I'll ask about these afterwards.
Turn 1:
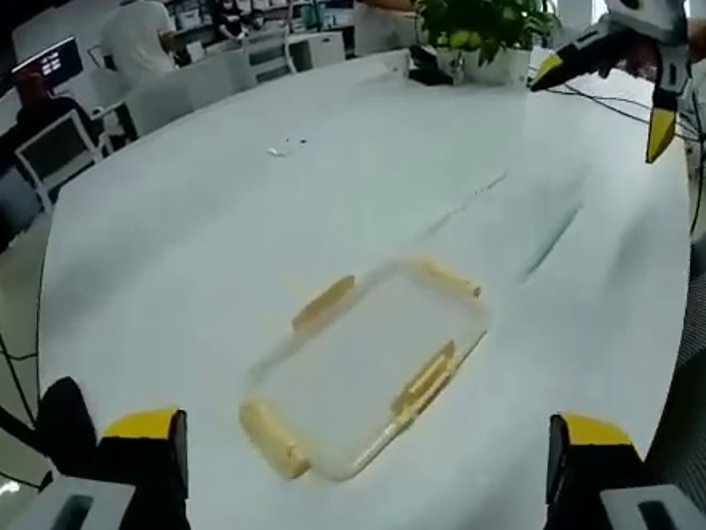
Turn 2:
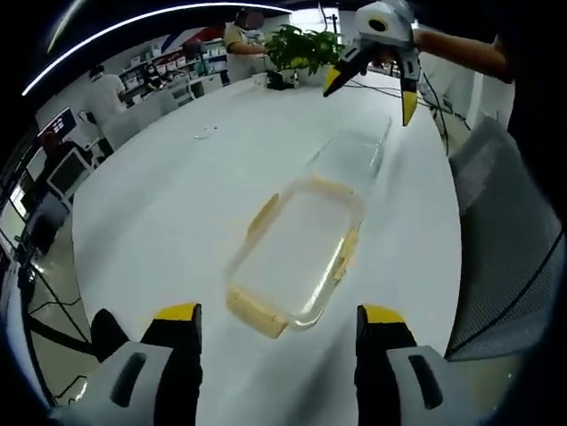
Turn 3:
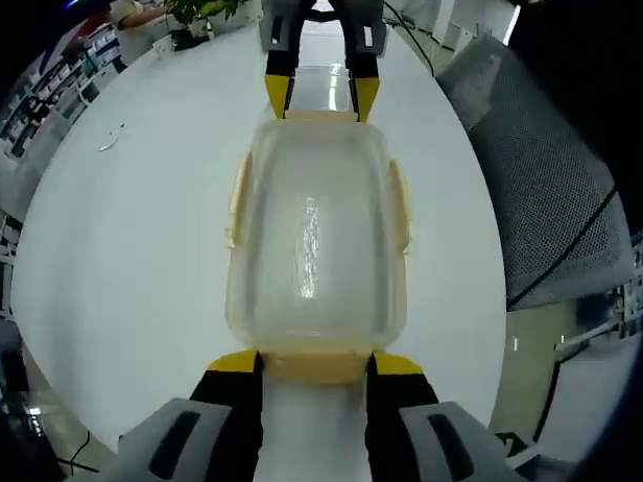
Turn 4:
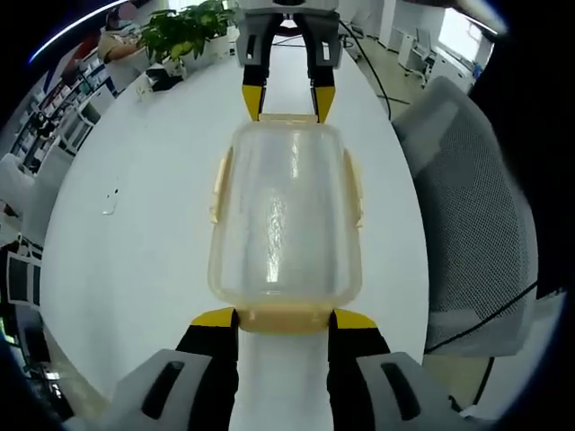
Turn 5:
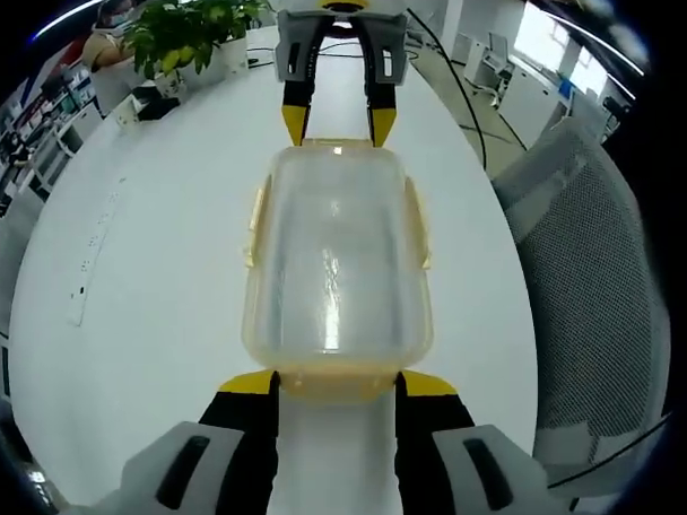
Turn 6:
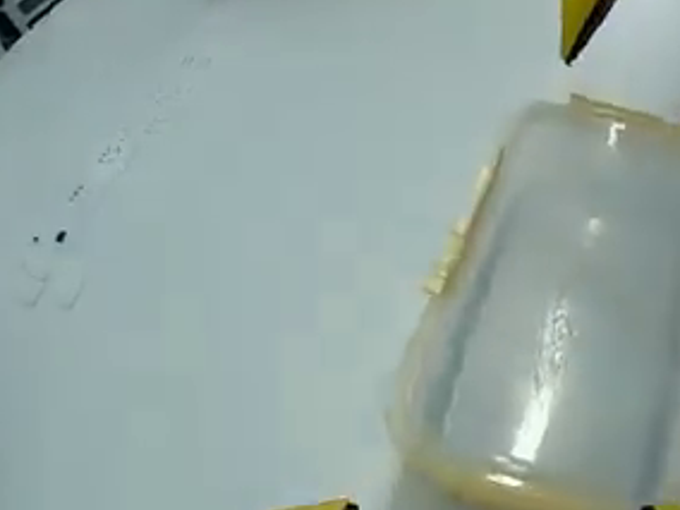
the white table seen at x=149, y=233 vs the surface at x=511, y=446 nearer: The surface at x=511, y=446
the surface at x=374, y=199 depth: 294 millimetres
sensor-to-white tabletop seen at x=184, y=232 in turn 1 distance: 388 millimetres
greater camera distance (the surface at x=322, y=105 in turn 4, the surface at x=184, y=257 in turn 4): The surface at x=184, y=257 in turn 4
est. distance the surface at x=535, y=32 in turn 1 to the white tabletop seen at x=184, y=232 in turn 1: 894 millimetres
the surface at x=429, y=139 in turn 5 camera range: 315 millimetres
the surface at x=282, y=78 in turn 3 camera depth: 136 millimetres
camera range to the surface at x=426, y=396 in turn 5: 81 millimetres
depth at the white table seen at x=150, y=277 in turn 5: 197 millimetres
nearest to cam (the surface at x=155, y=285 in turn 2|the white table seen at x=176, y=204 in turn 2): The surface at x=155, y=285 in turn 2
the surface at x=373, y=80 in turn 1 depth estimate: 833 millimetres
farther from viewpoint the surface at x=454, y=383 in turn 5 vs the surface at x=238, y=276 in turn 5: The surface at x=238, y=276 in turn 5
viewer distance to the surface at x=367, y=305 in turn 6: 256 millimetres
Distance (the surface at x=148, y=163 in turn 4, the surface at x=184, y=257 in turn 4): 232 millimetres
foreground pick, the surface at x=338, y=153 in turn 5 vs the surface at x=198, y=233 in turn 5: The surface at x=338, y=153 in turn 5
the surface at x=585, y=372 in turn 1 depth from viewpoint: 197 millimetres
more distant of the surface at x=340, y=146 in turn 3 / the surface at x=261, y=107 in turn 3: The surface at x=261, y=107 in turn 3
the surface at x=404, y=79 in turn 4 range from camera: 1853 millimetres
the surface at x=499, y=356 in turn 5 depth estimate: 179 millimetres
